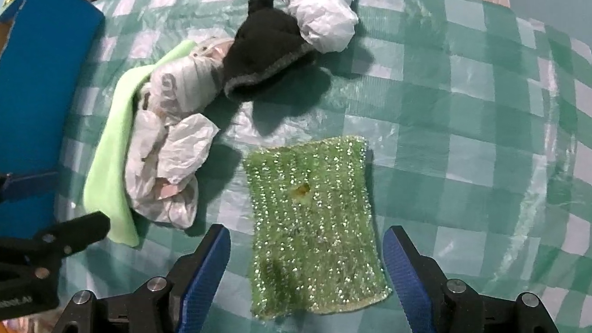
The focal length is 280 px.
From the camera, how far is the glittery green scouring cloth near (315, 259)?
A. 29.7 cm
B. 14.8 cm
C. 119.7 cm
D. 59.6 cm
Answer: B
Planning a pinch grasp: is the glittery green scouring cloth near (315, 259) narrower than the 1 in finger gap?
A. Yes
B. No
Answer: B
